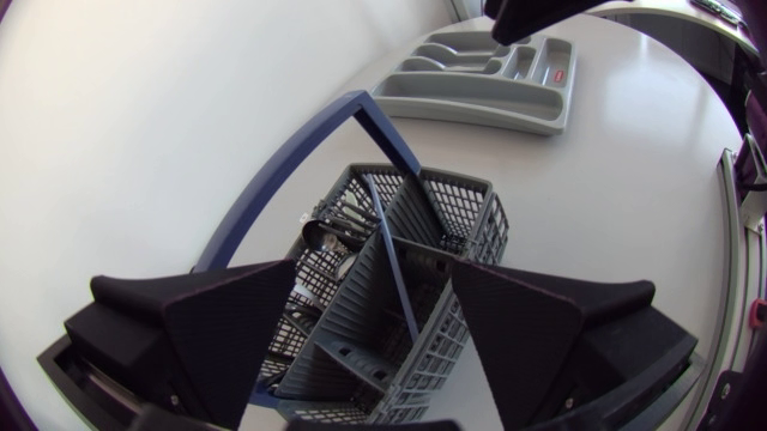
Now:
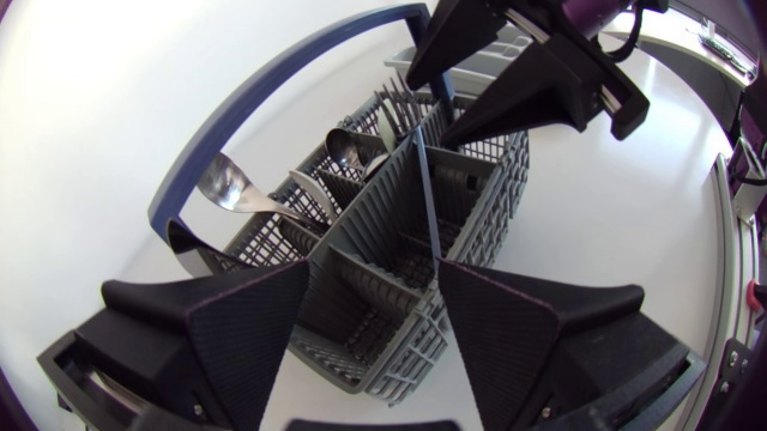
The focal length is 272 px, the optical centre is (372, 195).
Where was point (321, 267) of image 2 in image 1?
[311, 359]
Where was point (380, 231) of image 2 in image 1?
[361, 317]
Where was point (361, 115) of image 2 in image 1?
[334, 196]
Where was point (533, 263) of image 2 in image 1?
hidden
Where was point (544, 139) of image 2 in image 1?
[533, 170]
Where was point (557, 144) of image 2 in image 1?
[547, 173]
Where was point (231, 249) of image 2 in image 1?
hidden
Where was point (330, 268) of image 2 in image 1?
[319, 357]
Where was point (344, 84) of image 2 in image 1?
hidden
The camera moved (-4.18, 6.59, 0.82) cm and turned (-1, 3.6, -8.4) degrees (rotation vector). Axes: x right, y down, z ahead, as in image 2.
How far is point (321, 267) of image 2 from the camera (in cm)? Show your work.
Match in image 1: (311, 359)
Lens distortion: too large to triangulate
Depth ≈ 16.4 cm
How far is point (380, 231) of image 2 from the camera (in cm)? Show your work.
Match in image 1: (361, 317)
Lens distortion: too large to triangulate
Depth ≈ 19.8 cm
